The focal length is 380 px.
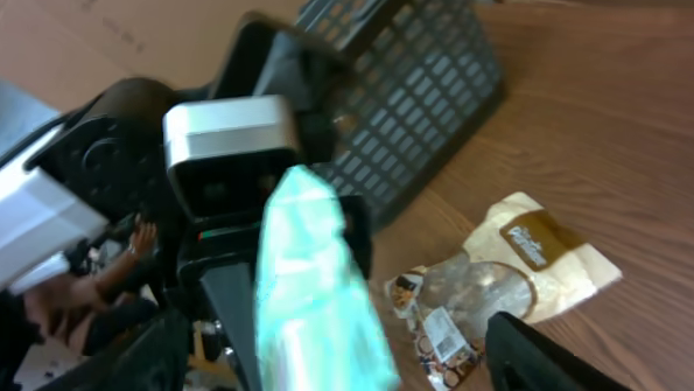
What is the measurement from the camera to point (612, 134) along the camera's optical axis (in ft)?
1.45

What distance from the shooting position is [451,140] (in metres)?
0.59

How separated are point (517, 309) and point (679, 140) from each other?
0.24 meters

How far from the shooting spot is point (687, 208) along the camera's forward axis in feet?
1.16

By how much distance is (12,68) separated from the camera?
0.66m

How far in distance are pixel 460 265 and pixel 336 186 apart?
0.20 m

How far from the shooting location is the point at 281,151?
126 millimetres

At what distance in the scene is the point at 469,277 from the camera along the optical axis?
438 millimetres

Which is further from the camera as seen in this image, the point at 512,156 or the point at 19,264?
the point at 512,156

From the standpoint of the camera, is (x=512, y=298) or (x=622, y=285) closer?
(x=622, y=285)

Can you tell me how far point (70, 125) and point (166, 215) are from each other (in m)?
0.08

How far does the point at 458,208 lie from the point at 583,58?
0.28m

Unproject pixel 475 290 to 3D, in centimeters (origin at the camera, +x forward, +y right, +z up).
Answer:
(43.0, 14.5, -10.7)

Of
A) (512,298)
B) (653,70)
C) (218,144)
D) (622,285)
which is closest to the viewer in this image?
(218,144)

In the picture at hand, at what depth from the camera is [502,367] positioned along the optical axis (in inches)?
3.39

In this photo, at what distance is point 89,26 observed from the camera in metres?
0.67

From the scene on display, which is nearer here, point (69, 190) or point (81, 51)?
point (69, 190)

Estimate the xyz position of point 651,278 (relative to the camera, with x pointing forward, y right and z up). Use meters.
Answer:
(0.344, 0.279, -0.076)

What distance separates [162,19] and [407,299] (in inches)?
26.47

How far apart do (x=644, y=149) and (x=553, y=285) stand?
0.595 ft

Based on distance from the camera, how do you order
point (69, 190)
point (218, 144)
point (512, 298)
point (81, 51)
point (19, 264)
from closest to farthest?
point (218, 144) < point (69, 190) < point (19, 264) < point (512, 298) < point (81, 51)

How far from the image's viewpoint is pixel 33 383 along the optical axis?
0.31 m

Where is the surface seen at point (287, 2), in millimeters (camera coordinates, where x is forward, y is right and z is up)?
(782, -124, 402)
